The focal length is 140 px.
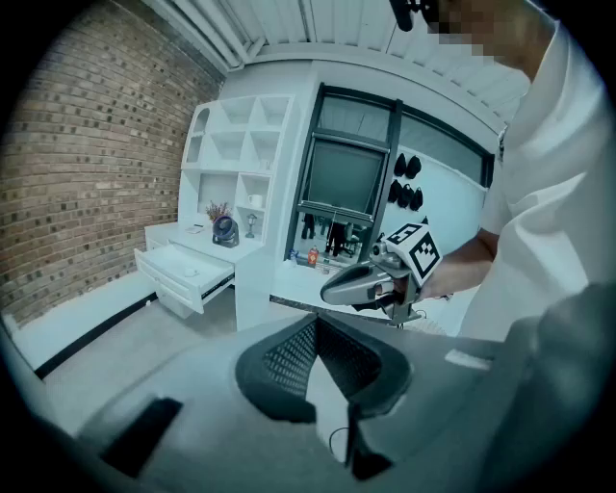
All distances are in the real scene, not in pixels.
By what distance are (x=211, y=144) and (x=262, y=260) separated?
112.2cm

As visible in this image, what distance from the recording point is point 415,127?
1216 millimetres

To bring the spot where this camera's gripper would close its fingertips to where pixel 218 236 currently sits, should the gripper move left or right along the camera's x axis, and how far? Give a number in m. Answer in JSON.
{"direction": "left", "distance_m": 0.582}

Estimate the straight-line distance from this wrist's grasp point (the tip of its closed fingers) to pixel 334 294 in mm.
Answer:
103

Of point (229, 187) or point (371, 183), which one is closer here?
point (229, 187)

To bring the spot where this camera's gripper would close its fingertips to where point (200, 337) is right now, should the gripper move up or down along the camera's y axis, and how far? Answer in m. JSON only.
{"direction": "down", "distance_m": 0.698}

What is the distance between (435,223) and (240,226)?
83.75 inches

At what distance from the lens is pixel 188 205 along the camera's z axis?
1.190 m

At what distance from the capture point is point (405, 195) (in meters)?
1.373

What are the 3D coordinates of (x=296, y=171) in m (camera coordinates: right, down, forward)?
(-0.136, -0.728, 1.352)

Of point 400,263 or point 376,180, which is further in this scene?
point 376,180

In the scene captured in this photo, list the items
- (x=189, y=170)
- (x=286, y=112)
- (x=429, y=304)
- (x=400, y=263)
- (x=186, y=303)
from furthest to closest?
(x=429, y=304) → (x=189, y=170) → (x=286, y=112) → (x=186, y=303) → (x=400, y=263)

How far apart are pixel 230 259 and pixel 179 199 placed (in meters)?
1.007

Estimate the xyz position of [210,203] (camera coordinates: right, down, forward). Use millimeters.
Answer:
(-1040, -430, 1307)

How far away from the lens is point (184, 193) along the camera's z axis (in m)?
1.105

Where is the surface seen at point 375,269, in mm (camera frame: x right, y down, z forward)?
(104, 38, 218)

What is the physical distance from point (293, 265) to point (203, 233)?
961mm

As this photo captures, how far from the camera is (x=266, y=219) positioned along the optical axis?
1.011 m

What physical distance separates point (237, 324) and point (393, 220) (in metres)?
1.789

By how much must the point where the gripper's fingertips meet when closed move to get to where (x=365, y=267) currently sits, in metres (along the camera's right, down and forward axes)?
(0.082, -0.017, 0.119)

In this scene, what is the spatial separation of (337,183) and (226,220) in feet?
4.017

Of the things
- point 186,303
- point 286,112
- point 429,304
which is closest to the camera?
point 186,303

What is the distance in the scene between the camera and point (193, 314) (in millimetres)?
1074

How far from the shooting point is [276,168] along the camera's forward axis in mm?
924

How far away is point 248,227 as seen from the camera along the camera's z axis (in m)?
1.118

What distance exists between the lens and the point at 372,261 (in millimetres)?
238

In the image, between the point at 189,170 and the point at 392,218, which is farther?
the point at 392,218
